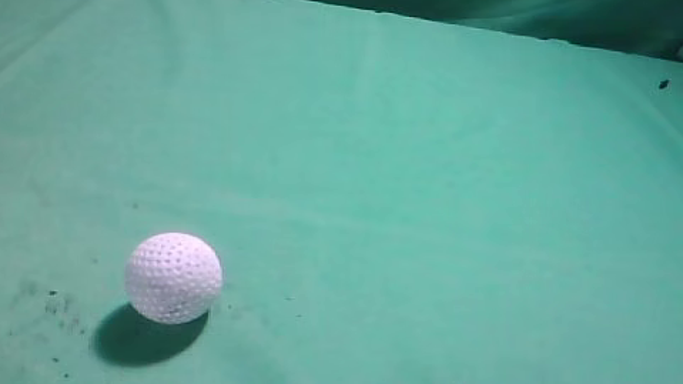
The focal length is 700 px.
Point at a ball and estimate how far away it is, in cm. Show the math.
Location: (173, 277)
Opposite edges: (173, 233), (173, 324)
Size in pixels = 324 - 233 = 91 px
True size: about 3.9 cm
Distance = focal length * true size / size in pixels = 700 * 3.9 / 91 = 30.0 cm
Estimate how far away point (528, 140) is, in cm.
49.2
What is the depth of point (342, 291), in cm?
34.1
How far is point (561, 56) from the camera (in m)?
0.619
